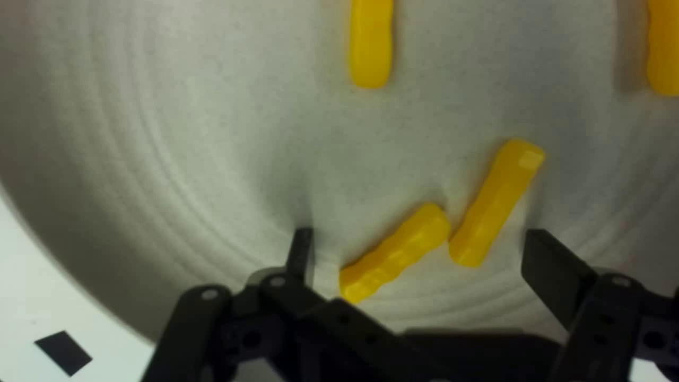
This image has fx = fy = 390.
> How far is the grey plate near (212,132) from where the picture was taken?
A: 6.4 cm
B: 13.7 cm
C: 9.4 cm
B
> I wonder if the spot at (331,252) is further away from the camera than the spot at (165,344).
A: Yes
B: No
A
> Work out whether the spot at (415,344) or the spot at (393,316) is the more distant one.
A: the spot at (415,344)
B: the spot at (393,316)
B
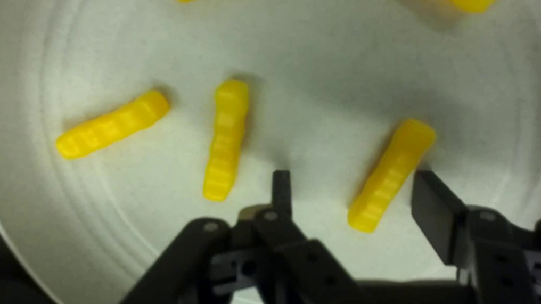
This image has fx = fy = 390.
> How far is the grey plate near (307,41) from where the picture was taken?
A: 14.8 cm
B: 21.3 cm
A
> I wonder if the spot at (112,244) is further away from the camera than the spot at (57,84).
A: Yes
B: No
A
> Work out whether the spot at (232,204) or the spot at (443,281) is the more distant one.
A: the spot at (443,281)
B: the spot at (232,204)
B
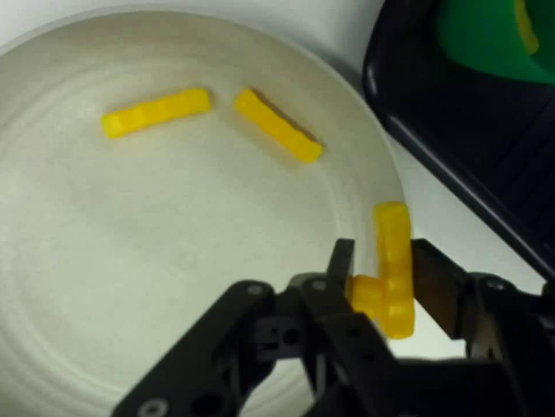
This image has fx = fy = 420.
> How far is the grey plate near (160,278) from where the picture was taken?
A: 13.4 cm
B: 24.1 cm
B
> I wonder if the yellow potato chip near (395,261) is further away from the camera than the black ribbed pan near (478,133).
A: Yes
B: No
B
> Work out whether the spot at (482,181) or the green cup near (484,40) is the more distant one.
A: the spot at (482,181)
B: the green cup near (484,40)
A
